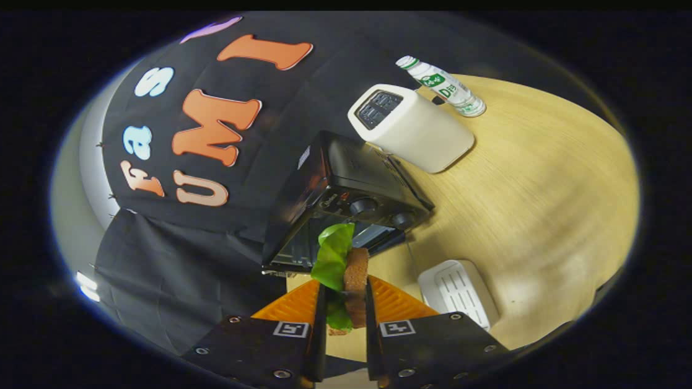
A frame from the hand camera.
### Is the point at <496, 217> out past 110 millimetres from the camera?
Yes.

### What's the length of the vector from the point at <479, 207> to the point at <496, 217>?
33 millimetres.

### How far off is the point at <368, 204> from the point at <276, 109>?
561 millimetres.

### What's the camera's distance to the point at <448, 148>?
291 millimetres.

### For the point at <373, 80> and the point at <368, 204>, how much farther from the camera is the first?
306 millimetres.

